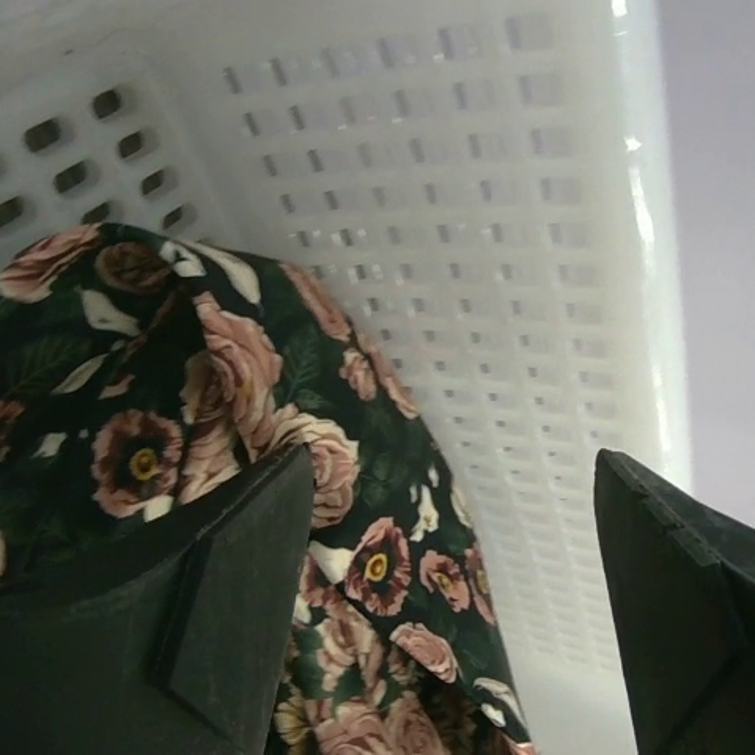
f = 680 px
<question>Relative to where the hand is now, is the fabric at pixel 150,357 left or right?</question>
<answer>left</answer>
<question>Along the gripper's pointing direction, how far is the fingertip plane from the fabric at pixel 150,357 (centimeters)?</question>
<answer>1.6</answer>
